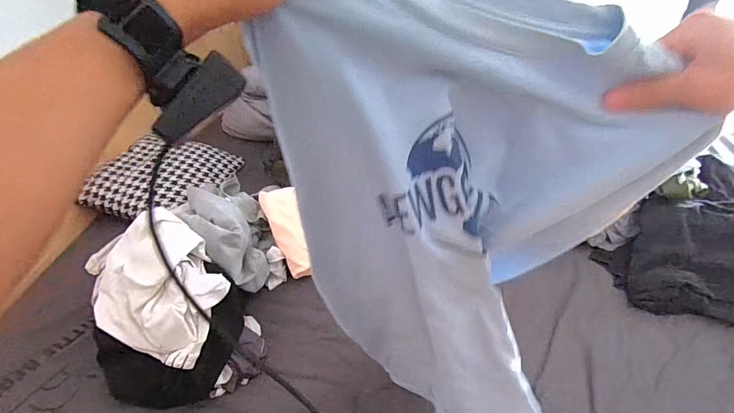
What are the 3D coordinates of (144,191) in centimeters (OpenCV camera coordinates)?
(-66.7, -4.6, 112.0)

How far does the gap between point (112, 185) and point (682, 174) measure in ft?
4.959

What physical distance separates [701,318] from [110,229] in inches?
57.85

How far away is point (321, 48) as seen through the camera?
0.295m

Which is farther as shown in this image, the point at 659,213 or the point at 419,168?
the point at 659,213

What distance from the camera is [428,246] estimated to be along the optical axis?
368 mm

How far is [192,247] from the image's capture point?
80.0cm

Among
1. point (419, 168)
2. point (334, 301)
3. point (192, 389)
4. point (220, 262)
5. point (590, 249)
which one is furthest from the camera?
point (590, 249)

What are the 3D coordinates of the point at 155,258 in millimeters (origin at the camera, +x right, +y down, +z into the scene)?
(-450, 110, 800)

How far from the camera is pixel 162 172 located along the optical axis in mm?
1140

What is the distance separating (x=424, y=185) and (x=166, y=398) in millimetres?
693

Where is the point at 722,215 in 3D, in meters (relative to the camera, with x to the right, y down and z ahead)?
(0.802, 0.020, 0.859)

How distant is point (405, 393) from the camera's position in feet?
2.406

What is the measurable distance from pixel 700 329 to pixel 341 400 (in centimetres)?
76.5

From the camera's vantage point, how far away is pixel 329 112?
0.327 meters

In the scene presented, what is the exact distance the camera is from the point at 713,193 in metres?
1.068

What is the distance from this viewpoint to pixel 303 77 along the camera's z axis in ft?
1.009

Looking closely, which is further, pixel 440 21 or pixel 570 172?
pixel 570 172

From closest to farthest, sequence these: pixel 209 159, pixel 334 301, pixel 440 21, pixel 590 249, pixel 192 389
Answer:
1. pixel 440 21
2. pixel 334 301
3. pixel 192 389
4. pixel 590 249
5. pixel 209 159

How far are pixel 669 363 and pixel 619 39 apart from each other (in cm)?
77.6

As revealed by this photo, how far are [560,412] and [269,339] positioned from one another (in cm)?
59.3

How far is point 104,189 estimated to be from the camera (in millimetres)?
1092

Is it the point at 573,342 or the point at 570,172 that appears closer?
the point at 570,172
